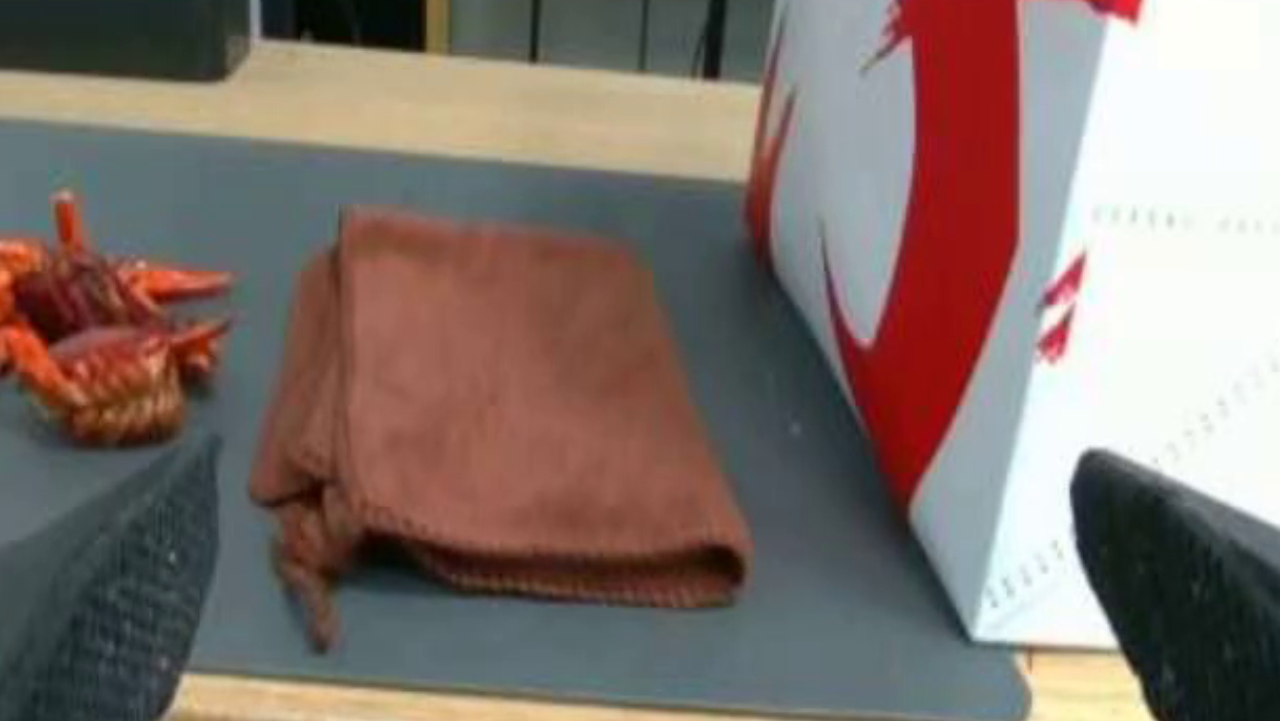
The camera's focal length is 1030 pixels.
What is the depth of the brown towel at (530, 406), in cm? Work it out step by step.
Actual span ≈ 14.4 cm
Opposite edges: (262, 436), (688, 390)
Span in the image = √((688 − 262)² + (436 − 390)²) = 428 px
Depth = focal length × actual span / span in the image = 1030 × 14.4 / 428 = 34.7 cm
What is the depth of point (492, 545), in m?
0.278
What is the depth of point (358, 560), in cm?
28.9
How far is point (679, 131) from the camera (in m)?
0.698
